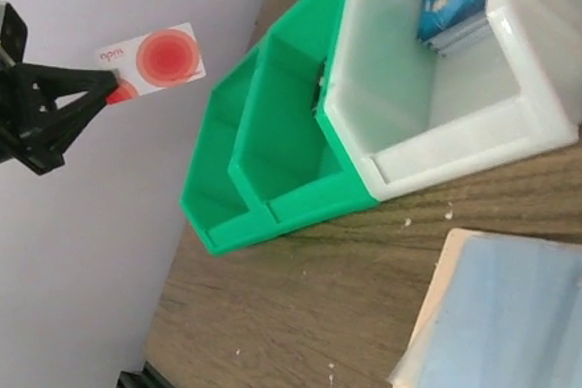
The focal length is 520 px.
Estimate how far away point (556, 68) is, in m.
0.23
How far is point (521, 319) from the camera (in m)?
0.23
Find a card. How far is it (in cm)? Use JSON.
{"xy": [163, 58], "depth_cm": 43.1}
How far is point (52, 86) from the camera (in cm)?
42.6
